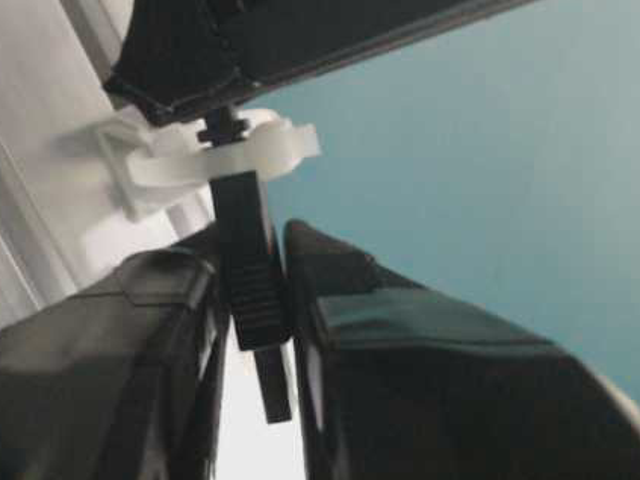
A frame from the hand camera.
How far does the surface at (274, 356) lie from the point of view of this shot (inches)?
About 6.2 in.
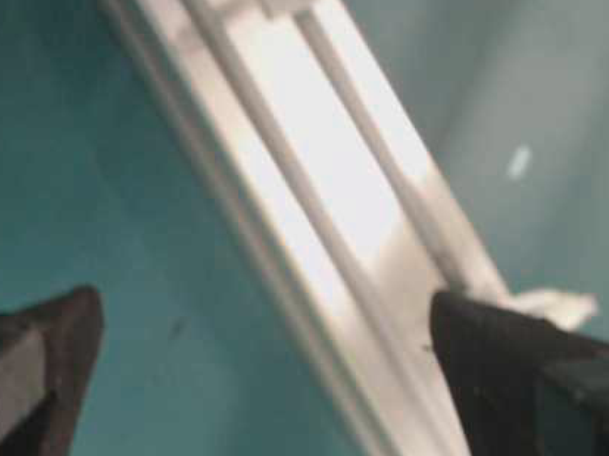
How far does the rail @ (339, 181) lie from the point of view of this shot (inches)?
About 10.8 in.
